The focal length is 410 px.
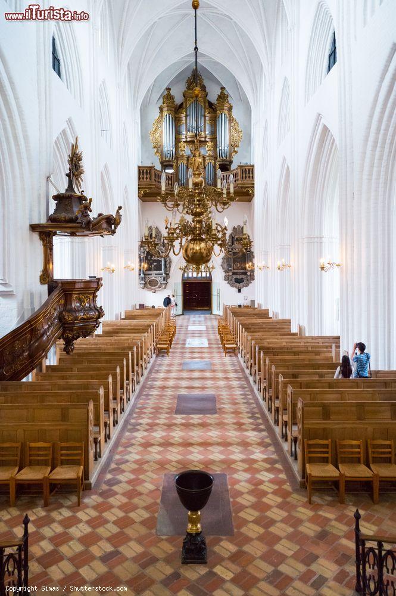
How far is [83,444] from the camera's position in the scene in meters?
5.43

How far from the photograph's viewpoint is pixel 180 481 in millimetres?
4453

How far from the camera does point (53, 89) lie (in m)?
11.2

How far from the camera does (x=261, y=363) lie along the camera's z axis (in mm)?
9438

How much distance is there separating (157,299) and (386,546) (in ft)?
86.6

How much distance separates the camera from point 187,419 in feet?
27.3

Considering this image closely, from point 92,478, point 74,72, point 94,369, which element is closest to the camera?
point 92,478

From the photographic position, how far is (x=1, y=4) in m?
8.05

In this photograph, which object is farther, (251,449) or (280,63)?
(280,63)

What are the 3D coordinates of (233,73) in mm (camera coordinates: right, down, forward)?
(2199, -14033, 25734)

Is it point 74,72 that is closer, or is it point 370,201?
point 370,201

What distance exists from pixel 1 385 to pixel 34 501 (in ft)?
7.09

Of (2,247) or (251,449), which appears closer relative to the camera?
(251,449)

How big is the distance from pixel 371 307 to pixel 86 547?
25.1 ft

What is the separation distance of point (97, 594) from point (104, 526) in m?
1.02

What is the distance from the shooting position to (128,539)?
4.43 metres

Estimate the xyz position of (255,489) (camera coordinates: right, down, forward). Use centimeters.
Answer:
(77, 256, 551)

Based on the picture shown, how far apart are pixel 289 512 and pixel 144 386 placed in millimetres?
6538

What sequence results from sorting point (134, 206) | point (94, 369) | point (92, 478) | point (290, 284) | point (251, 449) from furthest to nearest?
point (134, 206) > point (290, 284) > point (94, 369) > point (251, 449) > point (92, 478)

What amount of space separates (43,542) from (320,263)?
10.9m

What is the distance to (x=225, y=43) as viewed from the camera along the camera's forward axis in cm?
2505

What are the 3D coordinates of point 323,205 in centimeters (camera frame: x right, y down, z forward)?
(443, -324, 1449)

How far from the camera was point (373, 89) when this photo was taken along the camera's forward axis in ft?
29.3
